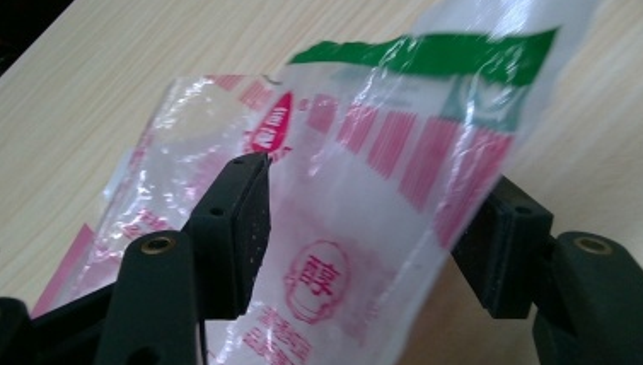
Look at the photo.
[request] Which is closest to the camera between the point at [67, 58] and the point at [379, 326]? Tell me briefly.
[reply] Closer: the point at [379, 326]
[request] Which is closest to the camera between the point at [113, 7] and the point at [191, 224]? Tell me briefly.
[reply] Closer: the point at [191, 224]
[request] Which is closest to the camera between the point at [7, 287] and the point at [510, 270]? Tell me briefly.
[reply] Closer: the point at [510, 270]
